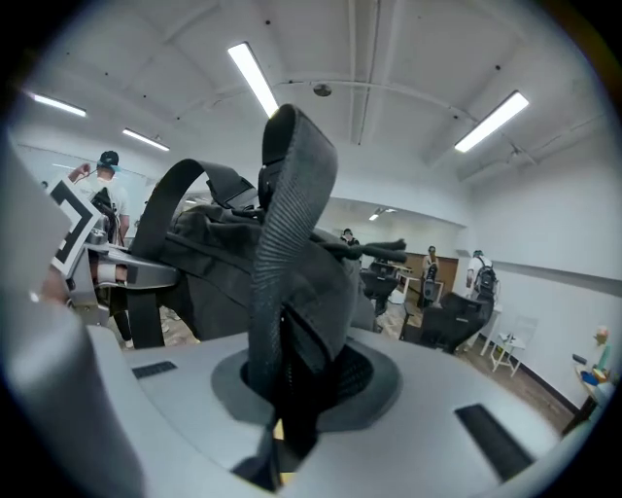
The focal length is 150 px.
Q: camera to point x=435, y=173 distance pls
(Unit: cm)
A: 238 cm
Q: From where this photo was taken, how far away is point x=397, y=165, in cm?
A: 253 cm
Q: In the actual world, point x=349, y=143 is how far from point x=373, y=152, in cm?
A: 54 cm
Q: Guess how far point x=361, y=187 is from the lens. (Unit: cm)
A: 267 cm
